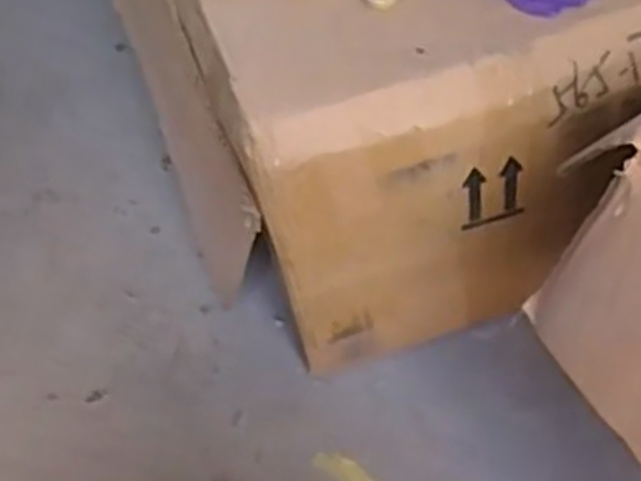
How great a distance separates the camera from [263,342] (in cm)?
95.0

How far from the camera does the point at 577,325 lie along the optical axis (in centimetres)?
60.4

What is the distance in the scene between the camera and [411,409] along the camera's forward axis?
2.903 feet

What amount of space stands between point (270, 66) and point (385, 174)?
0.12 metres

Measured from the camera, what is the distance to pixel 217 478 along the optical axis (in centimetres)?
85.8

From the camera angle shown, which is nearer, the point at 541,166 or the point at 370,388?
the point at 541,166

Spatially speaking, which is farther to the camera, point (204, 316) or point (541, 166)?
point (204, 316)

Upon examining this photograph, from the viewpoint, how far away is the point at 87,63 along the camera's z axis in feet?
4.14

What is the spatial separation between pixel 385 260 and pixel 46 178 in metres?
0.51

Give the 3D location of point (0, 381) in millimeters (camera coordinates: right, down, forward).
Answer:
(-314, 139, 964)

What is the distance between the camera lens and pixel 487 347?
914 millimetres

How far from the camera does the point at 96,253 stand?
41.58 inches

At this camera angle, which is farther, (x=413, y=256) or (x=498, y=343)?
(x=498, y=343)

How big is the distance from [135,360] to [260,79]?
36.7 centimetres

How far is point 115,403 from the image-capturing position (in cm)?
92.2

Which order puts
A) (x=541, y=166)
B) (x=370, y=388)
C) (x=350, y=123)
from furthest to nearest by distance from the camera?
(x=370, y=388) → (x=541, y=166) → (x=350, y=123)

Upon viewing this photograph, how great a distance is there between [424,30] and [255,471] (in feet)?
1.35

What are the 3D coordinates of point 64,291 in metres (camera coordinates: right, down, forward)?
(-0.269, 0.053, 1.026)

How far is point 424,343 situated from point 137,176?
409 mm

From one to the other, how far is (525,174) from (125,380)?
433 mm

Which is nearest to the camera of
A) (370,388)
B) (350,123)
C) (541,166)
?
(350,123)

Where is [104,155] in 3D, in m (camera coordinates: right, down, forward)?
(-0.257, -0.102, 1.150)

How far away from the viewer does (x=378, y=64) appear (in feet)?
2.36
